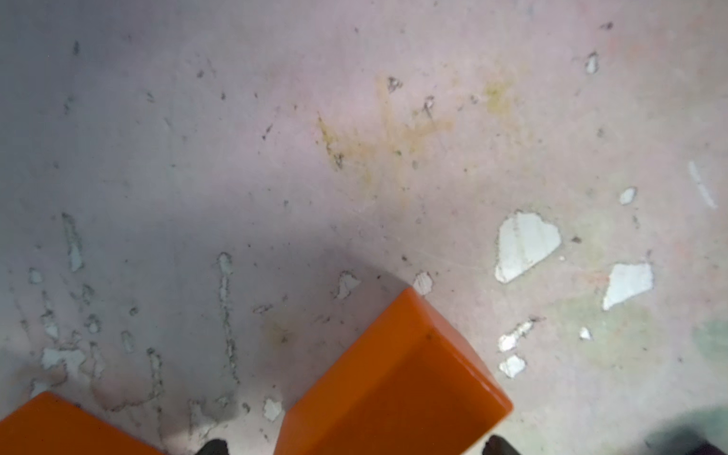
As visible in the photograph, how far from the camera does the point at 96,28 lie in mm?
82

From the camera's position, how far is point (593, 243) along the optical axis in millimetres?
94

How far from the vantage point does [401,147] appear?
0.088 meters

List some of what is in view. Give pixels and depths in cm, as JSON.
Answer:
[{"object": "glossy orange brick", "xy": [383, 400], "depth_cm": 7.2}]

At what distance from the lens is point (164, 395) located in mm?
98

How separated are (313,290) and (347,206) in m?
0.025

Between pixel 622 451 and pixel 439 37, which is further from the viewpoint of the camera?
pixel 622 451

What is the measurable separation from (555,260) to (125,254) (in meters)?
0.125

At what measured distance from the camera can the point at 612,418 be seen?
10.4 cm

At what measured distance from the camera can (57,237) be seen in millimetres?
89

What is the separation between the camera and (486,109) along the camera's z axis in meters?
0.088

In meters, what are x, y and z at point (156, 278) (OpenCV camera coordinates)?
(-0.061, 0.014, 0.092)

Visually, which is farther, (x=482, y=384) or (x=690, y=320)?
(x=690, y=320)

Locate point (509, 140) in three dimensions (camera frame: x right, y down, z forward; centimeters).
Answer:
(3.9, -2.1, 8.9)

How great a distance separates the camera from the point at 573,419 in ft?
0.340

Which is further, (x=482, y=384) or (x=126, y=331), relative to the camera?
(x=126, y=331)

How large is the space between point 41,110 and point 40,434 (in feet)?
0.285

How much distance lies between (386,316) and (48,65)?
10.7cm
